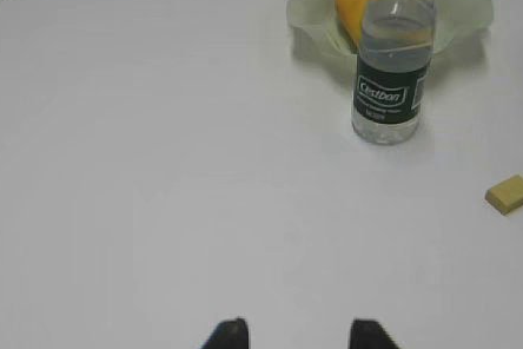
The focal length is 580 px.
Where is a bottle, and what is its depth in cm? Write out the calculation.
Pixel: (399, 12)
Endpoints: (361, 39), (431, 47)
Apparent size = sqrt((431 - 361)**2 + (47 - 39)**2) = 70 px
True size ~ 5.4 cm
Depth = focal length * true size / apparent size = 580 * 5.4 / 70 = 44.7 cm
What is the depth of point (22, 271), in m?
0.42
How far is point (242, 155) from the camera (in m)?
0.50
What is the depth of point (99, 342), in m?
0.38
